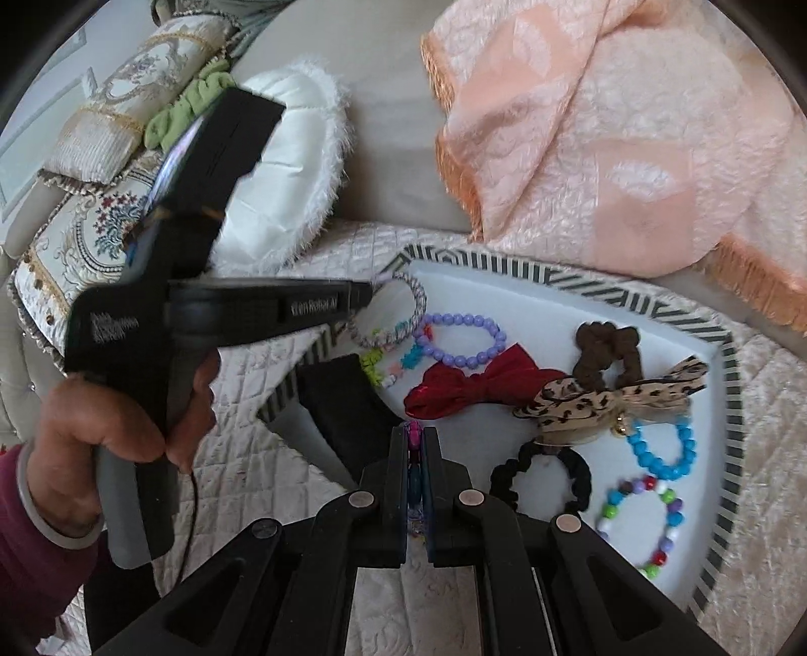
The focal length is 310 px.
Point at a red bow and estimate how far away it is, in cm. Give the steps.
Pixel: (474, 389)
Edge pixels: (403, 402), (545, 368)
Span in pixels = sqrt((545 - 403)**2 + (402 - 368)**2) = 146 px
Physical span ~ 9.5 cm
Depth = focal length * physical span / span in pixels = 310 * 9.5 / 146 = 20.2 cm
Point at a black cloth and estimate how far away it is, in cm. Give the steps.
Pixel: (348, 404)
Edge pixels: (319, 431), (375, 391)
Span in pixels = sqrt((375 - 319)**2 + (431 - 391)**2) = 69 px
Physical span ~ 5.0 cm
Depth = focal length * physical span / span in pixels = 310 * 5.0 / 69 = 22.5 cm
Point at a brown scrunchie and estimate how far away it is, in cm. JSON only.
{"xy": [606, 348], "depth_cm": 19.7}
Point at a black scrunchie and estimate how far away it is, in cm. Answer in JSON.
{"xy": [545, 475], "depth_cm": 17.3}
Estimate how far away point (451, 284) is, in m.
0.308
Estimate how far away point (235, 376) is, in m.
0.315
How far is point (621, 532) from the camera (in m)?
0.133
